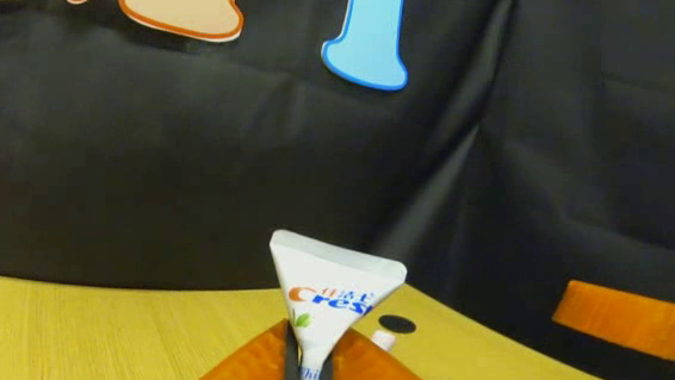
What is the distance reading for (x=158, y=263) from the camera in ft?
1.36

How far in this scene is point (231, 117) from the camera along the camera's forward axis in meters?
0.42

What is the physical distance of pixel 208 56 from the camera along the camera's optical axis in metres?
0.38

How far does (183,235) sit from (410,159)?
413mm

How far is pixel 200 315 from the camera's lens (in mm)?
394

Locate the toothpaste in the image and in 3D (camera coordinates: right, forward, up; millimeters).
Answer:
(333, 288), at (-1, 127, -39)

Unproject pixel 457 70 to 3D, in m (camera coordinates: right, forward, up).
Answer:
(0.238, 0.687, 0.260)

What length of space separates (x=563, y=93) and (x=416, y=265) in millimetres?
517

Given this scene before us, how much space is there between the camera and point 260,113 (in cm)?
44.3

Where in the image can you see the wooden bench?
(5, 360)

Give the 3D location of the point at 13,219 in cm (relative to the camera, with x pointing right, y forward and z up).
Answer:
(-33.3, 28.9, -4.3)

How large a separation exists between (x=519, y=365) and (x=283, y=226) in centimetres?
38.9

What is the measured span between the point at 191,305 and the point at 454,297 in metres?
0.66

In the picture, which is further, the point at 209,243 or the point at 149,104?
the point at 209,243

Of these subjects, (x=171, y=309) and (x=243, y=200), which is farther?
(x=243, y=200)

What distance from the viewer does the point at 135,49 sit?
12.77 inches

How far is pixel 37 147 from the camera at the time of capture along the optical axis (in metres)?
0.29

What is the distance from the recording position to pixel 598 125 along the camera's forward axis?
2.015 ft

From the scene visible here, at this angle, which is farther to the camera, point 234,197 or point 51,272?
point 234,197
